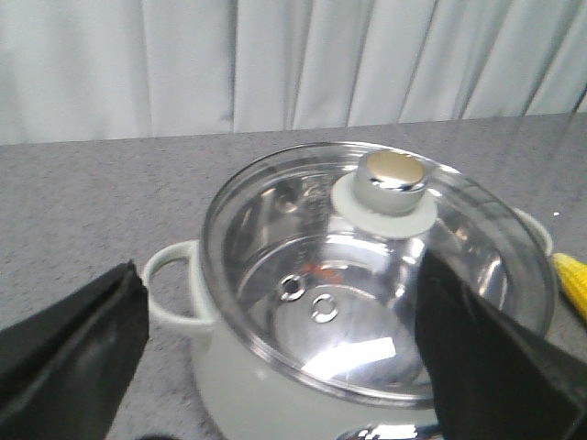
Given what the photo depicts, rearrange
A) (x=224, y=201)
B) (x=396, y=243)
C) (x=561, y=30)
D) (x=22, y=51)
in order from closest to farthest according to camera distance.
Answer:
(x=396, y=243) < (x=224, y=201) < (x=22, y=51) < (x=561, y=30)

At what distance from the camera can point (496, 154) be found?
0.715m

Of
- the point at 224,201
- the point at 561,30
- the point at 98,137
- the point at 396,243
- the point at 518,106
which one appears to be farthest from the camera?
the point at 518,106

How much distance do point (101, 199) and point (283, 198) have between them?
0.267m

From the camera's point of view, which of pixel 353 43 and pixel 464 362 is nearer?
pixel 464 362

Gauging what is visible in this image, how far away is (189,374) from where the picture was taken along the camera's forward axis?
0.366 m

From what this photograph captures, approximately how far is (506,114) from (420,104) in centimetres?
19.4

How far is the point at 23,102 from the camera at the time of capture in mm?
572

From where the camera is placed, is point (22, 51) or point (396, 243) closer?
point (396, 243)

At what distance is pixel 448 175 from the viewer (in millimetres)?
382

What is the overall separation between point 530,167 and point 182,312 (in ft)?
1.839

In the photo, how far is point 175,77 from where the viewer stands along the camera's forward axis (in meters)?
0.600

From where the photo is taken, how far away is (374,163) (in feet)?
0.910

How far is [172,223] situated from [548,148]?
2.019ft

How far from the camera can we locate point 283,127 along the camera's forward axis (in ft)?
2.313

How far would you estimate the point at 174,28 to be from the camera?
56.0cm

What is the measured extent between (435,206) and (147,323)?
0.228 m

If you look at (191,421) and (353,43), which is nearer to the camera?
(191,421)

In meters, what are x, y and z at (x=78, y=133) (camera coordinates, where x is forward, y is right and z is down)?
(0.620, -0.296, -0.091)

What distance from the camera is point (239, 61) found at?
60.6cm

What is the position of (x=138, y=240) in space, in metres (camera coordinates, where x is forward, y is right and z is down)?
(0.482, -0.167, 0.044)

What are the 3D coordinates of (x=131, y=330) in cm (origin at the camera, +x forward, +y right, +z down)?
(9.7, -3.5, 2.8)

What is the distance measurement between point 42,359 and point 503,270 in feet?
1.020
